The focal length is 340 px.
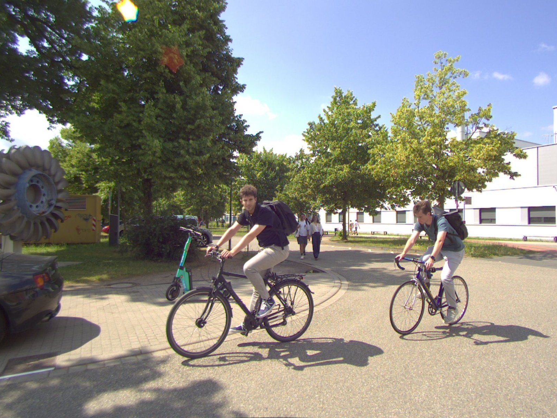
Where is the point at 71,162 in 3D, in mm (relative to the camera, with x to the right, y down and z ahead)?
(-16688, -3603, 27374)

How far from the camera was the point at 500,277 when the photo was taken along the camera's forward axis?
854 cm

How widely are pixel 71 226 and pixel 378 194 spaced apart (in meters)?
17.3

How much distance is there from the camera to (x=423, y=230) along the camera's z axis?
195 inches

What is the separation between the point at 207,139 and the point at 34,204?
16.5ft

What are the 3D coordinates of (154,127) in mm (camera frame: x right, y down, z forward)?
(-3795, -2394, 10469)

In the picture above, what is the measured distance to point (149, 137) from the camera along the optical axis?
9.67 meters

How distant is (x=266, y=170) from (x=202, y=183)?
2182 cm

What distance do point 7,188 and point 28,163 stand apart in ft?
3.25

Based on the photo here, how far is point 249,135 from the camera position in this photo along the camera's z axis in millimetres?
13389

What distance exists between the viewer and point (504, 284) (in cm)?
757

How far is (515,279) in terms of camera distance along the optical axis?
8218 mm

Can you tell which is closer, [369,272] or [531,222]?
[369,272]

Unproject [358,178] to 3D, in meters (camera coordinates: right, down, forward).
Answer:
(4.48, -1.62, 19.41)

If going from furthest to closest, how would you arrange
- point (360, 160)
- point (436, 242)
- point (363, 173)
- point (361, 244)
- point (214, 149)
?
point (360, 160)
point (363, 173)
point (361, 244)
point (214, 149)
point (436, 242)

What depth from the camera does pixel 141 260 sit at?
34.2 feet

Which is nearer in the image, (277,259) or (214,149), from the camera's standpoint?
(277,259)

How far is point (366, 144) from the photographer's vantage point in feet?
60.7

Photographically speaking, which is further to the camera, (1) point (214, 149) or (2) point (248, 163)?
(2) point (248, 163)

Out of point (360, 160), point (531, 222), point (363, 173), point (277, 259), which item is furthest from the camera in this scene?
point (531, 222)

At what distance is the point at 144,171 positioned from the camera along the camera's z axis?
38.6ft

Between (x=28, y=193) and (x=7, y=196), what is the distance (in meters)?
0.86

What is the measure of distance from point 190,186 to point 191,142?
128 centimetres
